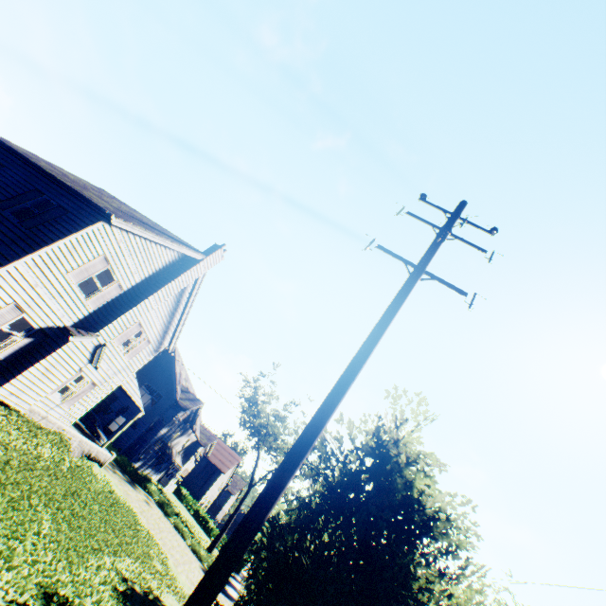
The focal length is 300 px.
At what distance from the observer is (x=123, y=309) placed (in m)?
15.2

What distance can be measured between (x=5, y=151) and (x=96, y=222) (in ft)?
25.1

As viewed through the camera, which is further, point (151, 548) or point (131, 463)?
point (131, 463)

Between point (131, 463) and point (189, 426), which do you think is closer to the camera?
point (131, 463)

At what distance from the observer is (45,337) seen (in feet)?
42.1

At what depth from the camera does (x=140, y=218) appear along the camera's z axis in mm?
17516

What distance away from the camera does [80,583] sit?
359 inches

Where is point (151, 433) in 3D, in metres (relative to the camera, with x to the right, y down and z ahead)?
(-15.40, 13.28, 30.91)

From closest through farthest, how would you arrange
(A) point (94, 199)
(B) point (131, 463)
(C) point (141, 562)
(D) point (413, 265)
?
(D) point (413, 265)
(A) point (94, 199)
(C) point (141, 562)
(B) point (131, 463)

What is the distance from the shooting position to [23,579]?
740 centimetres

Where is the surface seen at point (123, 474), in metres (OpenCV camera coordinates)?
(-15.35, 14.70, 25.92)

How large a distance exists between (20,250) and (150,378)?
26143mm

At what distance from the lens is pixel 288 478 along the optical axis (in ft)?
11.3

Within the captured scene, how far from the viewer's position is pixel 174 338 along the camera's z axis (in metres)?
20.0

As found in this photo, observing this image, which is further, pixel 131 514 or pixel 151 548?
pixel 131 514

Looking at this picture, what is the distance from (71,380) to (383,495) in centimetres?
1625

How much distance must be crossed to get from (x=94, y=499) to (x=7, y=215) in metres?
14.2

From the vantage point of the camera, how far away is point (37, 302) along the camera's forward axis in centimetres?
1184

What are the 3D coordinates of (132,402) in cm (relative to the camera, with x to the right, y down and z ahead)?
(-1270, 742, 2252)

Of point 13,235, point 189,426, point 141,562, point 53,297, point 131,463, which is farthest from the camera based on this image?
point 189,426

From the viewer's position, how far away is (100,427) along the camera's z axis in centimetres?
2716

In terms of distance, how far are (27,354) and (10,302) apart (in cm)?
279

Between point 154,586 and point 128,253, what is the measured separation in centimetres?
1550
